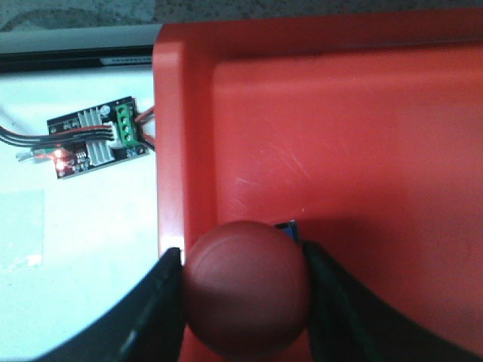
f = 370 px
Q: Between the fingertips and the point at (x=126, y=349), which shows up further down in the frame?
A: The point at (x=126, y=349).
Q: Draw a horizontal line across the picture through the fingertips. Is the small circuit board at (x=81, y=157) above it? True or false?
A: True.
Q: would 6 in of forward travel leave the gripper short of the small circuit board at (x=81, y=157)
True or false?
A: False.
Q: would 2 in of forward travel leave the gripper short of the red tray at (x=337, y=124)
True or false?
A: True.
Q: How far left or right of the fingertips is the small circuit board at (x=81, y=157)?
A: Left by 8.9 cm.
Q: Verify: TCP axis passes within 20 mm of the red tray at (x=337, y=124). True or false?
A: False.
